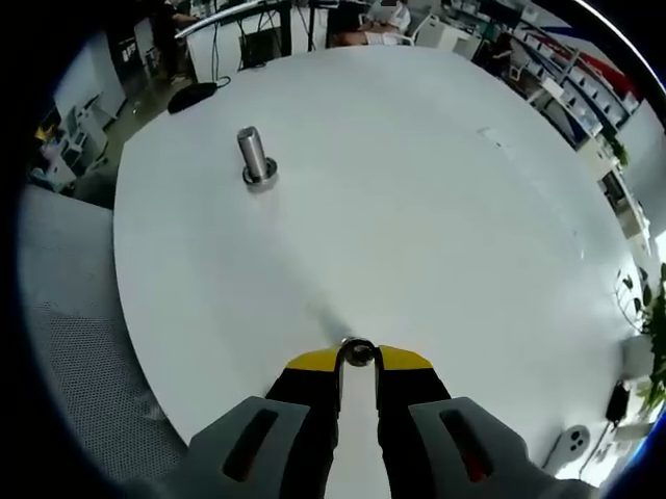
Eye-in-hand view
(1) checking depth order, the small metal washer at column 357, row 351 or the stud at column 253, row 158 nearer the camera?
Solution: the small metal washer
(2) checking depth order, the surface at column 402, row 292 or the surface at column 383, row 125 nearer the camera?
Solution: the surface at column 402, row 292
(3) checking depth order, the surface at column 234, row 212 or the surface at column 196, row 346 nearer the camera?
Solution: the surface at column 196, row 346
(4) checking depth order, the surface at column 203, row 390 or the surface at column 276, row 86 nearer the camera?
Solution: the surface at column 203, row 390
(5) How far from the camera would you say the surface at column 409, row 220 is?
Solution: 20.6cm
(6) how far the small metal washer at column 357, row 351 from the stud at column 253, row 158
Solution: 17.2cm
